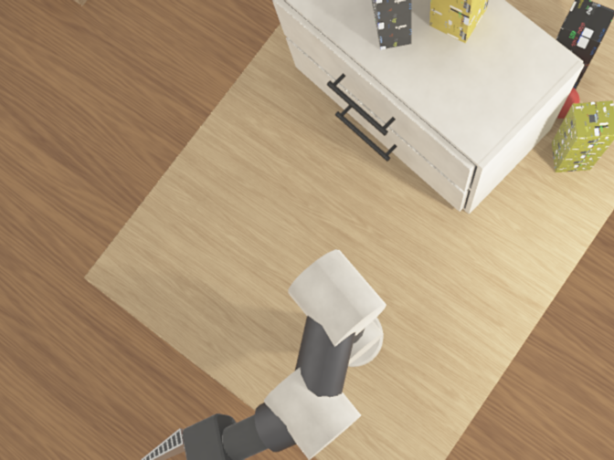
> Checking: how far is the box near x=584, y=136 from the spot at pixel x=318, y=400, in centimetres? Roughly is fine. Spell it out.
Sixty-six centimetres.
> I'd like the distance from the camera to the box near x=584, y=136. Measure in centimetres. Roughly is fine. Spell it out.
One hundred twenty-two centimetres.
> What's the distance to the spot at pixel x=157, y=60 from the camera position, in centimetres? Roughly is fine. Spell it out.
Two hundred fifty-six centimetres.
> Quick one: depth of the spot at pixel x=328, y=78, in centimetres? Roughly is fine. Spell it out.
One hundred thirty-nine centimetres.
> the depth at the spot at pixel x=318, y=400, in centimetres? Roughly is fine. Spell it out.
Ninety-two centimetres.
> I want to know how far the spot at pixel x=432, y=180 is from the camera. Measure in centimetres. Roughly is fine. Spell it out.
One hundred thirty-eight centimetres.
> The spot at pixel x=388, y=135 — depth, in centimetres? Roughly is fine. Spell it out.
One hundred thirty-seven centimetres.
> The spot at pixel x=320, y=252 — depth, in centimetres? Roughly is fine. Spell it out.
One hundred forty-four centimetres.
